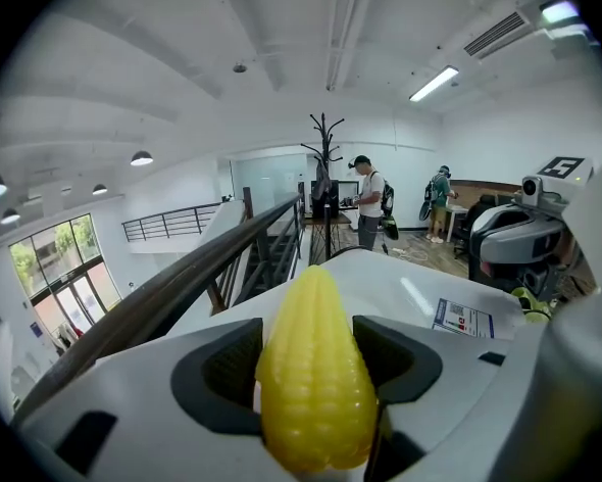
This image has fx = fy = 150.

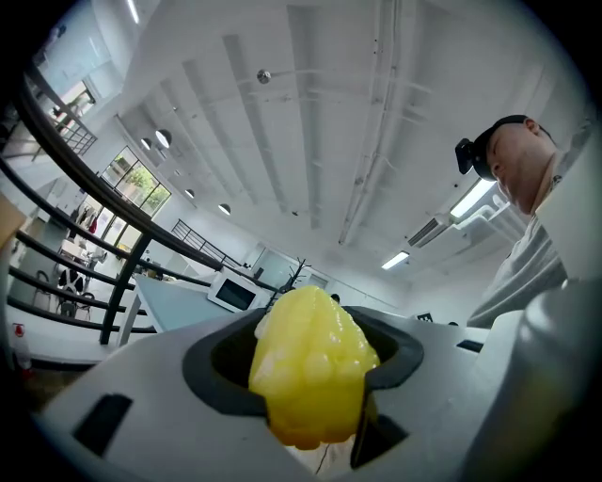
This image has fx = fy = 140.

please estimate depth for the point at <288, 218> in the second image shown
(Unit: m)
5.93
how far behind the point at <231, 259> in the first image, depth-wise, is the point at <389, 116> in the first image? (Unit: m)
2.29
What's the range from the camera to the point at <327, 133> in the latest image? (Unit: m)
2.23
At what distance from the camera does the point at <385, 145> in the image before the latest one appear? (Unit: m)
2.98
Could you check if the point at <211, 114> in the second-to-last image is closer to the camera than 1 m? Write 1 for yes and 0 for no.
0
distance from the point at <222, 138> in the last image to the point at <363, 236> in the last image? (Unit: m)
5.16
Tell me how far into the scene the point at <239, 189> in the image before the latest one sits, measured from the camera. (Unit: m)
4.98
